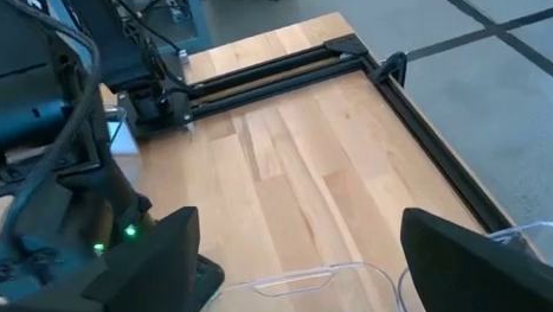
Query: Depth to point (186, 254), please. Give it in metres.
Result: about 0.101 metres
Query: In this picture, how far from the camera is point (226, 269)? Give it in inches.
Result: about 18.3 inches
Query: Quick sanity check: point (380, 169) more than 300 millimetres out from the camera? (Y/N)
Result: Y
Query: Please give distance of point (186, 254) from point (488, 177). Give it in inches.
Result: about 63.1 inches
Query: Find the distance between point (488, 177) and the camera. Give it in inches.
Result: about 58.0 inches
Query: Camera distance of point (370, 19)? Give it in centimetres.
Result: about 225.1 centimetres
